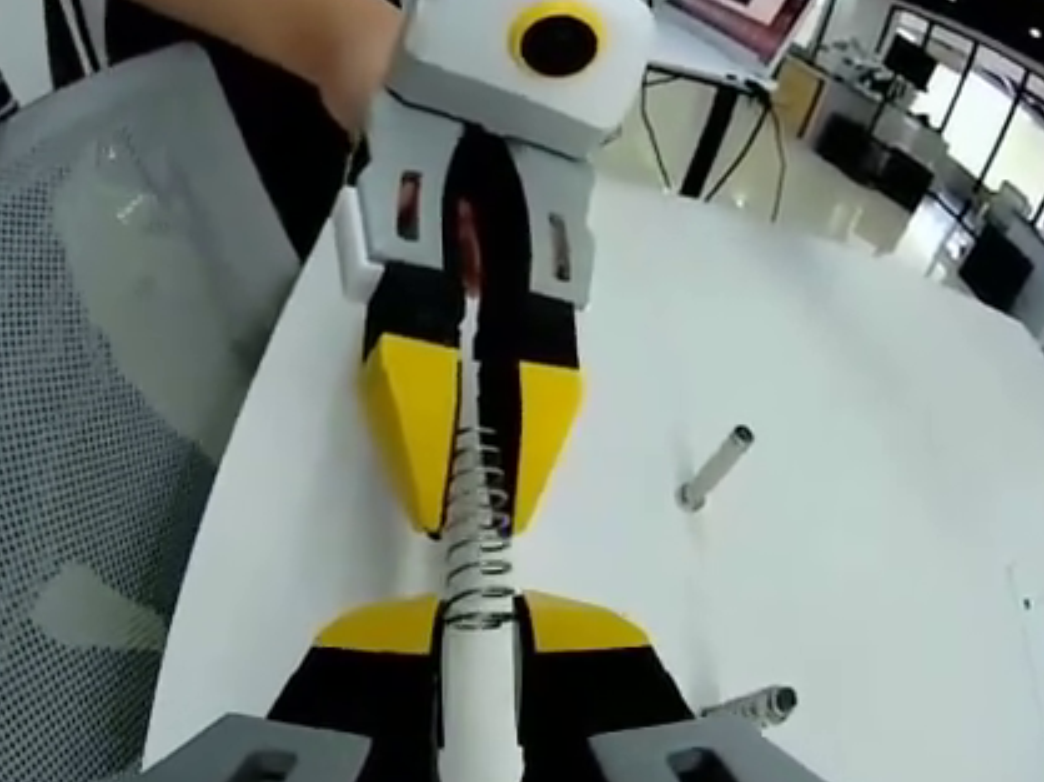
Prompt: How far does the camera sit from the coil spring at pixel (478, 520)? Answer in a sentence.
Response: The coil spring at pixel (478, 520) lies at roughly 127 millimetres from the camera.

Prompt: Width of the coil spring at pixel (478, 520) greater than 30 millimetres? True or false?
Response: false

